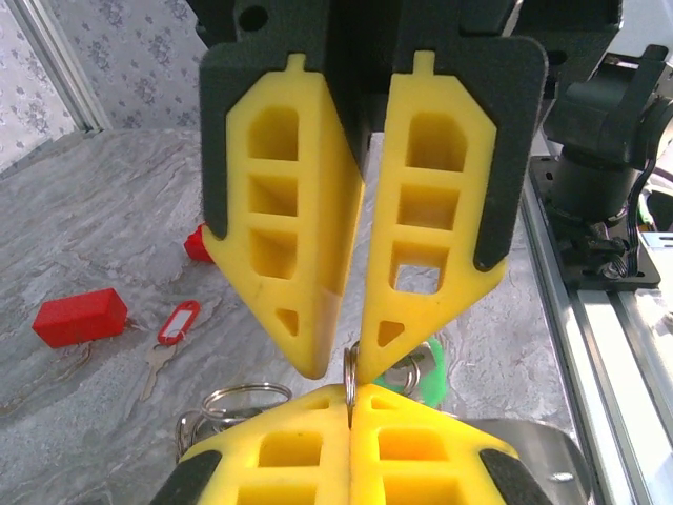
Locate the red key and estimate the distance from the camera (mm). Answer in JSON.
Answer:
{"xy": [174, 324], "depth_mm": 348}

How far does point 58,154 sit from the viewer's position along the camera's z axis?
0.646 metres

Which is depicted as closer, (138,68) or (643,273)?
(643,273)

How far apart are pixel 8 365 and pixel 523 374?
0.404 meters

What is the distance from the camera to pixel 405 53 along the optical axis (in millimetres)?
73

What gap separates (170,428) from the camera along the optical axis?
281 mm

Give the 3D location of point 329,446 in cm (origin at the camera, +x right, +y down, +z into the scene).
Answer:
(-0.2, 3.1, 6.5)

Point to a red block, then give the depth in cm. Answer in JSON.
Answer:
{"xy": [79, 316], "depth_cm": 33.0}

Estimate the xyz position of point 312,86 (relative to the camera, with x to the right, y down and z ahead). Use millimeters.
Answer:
(-5, -31, 77)

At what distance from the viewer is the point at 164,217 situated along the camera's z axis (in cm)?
47.7

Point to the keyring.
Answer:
(348, 370)

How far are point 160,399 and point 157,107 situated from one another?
0.621 m

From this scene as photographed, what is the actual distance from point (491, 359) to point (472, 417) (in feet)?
0.156

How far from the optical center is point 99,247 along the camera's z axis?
44.7cm

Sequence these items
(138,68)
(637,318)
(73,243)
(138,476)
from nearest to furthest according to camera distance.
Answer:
(138,476), (637,318), (73,243), (138,68)

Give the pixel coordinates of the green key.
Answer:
(431, 366)

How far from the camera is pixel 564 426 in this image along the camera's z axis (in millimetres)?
252

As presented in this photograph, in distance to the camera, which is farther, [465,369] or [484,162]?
[465,369]

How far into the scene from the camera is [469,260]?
0.250 feet

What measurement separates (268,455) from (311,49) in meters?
0.074

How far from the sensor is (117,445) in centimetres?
27.6

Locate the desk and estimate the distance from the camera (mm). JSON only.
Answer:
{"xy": [116, 210], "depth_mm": 499}
